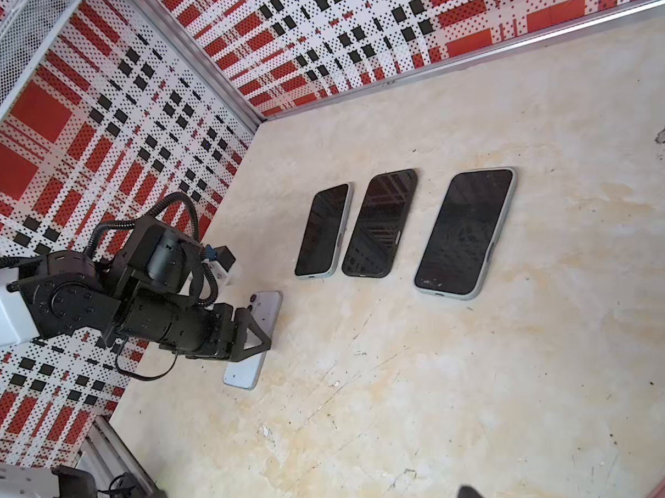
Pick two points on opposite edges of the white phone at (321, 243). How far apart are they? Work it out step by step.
Physical size ≈ 14.7 cm
Edge pixels: (313, 278), (334, 187)
Apparent size = √((334 − 313)² + (278 − 187)²) = 93 px
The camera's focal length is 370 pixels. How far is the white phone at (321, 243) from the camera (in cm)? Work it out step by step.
Distance from the camera = focal length × physical size / apparent size = 370 × 14.7 / 93 = 58.5 cm
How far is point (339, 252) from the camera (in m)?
0.53
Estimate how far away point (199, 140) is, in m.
0.85
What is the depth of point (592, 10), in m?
0.46
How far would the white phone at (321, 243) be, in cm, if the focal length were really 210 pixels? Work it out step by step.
Distance from the camera = focal length × physical size / apparent size = 210 × 14.7 / 93 = 33.2 cm
